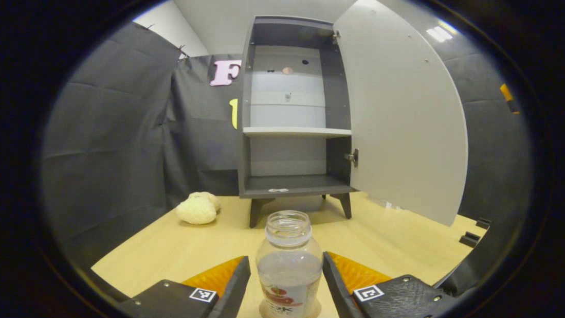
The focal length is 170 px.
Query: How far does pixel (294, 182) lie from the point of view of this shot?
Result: 58 cm
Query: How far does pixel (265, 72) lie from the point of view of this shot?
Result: 74 cm
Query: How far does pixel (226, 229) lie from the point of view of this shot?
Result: 46 cm
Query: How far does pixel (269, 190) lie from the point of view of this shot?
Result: 49 cm
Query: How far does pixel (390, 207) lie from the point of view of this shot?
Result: 58 cm
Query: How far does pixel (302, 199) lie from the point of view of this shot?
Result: 76 cm
